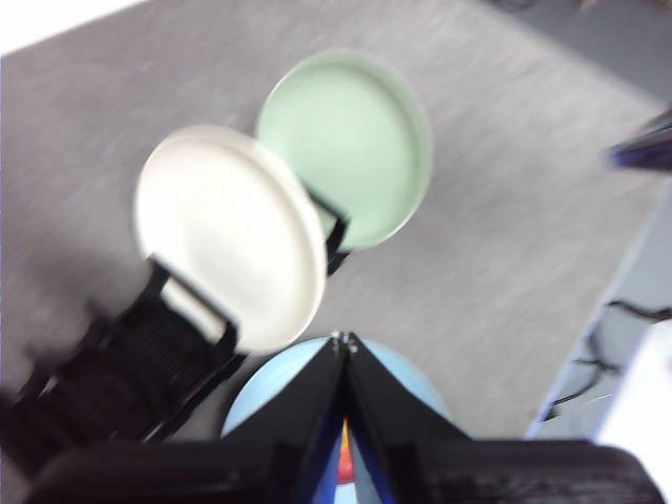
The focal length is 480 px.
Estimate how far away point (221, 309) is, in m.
0.418
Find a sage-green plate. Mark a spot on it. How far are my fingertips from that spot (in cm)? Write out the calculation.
Where the fingertips would meet: pixel (343, 348), depth ≈ 13.3 cm
Sage-green plate: pixel (341, 118), depth ≈ 51.0 cm
Forward = object depth - fingertip depth = 51.0 - 13.3 = 37.7 cm
Right of the fingertips ≈ -0.2 cm
Down from the fingertips ≈ -17.1 cm
Distance = √(forward² + right² + down²) = √(37.7² + (-0.2)² + (-17.1)²) = 41.4 cm
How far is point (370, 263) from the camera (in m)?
0.548
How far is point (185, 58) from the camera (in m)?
0.689
